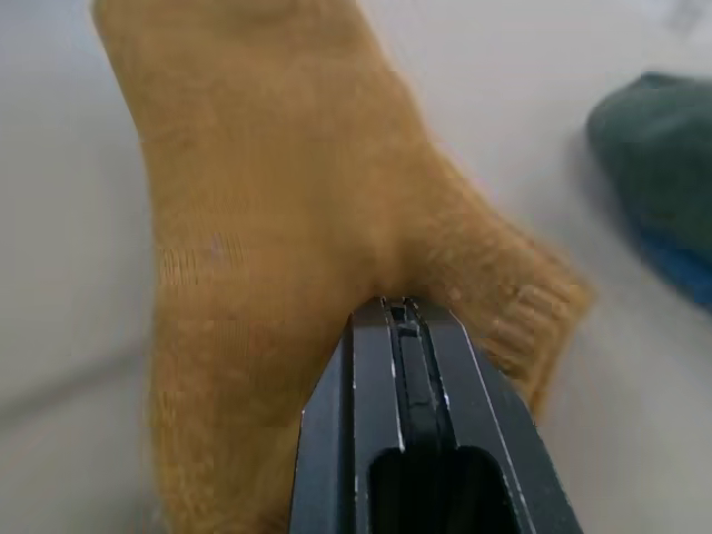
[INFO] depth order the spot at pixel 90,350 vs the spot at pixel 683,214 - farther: the spot at pixel 683,214
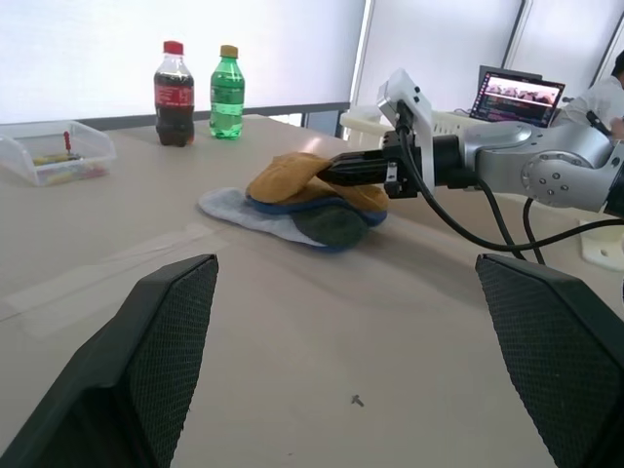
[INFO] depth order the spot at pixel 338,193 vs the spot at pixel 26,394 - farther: the spot at pixel 338,193
